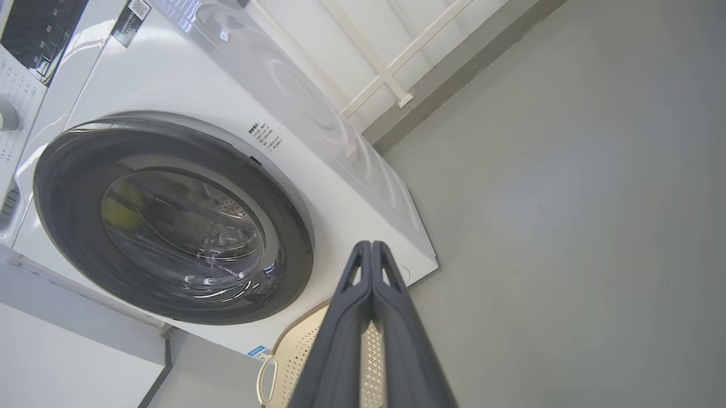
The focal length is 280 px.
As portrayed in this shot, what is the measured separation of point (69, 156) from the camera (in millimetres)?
381

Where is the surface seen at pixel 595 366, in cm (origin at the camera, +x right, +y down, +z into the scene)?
(30.2, 21.4, 34.8)

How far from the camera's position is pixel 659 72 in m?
0.535

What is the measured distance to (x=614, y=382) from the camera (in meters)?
0.324

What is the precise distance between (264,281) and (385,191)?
31.4 centimetres

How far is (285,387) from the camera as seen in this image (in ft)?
1.995

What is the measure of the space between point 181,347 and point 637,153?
2.040 m

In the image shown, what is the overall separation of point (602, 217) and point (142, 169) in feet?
2.451

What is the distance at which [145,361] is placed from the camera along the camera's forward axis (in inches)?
55.18

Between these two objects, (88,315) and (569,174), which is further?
(88,315)

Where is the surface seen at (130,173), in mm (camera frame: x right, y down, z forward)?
(-365, -45, 432)

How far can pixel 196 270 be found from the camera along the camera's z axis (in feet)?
1.966

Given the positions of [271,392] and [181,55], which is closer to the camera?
[181,55]

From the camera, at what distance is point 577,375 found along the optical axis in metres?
0.355

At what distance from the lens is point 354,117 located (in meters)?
1.232

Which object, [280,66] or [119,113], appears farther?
[280,66]

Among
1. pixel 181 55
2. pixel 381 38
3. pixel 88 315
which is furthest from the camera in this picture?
pixel 88 315

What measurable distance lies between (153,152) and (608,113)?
33.19 inches

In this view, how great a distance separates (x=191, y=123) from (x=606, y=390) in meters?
0.649

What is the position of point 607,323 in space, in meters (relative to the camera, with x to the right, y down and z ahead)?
(0.332, 0.166, 0.367)

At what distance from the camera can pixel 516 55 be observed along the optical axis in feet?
3.273

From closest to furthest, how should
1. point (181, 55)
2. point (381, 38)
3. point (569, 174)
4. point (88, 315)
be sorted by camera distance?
point (181, 55)
point (569, 174)
point (381, 38)
point (88, 315)

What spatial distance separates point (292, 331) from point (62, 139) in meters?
0.559
